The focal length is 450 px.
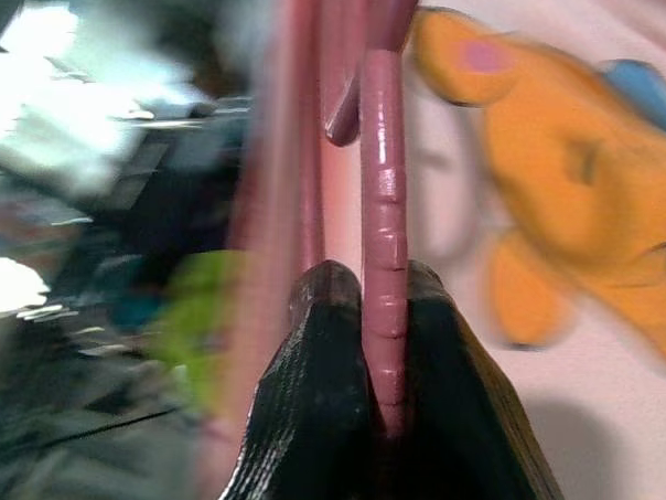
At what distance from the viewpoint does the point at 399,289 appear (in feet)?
0.213

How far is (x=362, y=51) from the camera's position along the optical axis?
0.233ft

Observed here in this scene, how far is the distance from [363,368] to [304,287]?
24 mm

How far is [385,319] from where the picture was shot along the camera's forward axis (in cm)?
6.4

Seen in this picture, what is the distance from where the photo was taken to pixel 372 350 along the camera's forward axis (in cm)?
6.4

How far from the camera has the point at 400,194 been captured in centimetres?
6.6

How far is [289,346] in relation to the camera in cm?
6.6

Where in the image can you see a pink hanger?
(382, 242)

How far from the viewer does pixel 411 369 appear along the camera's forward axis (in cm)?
6.1

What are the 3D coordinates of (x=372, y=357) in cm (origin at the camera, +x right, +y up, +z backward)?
(0.6, -1.5, -6.3)

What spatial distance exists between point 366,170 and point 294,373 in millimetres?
32

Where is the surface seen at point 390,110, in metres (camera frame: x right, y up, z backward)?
(0.009, 0.021, -0.067)

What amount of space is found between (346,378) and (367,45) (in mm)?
50

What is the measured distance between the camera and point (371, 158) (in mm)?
67
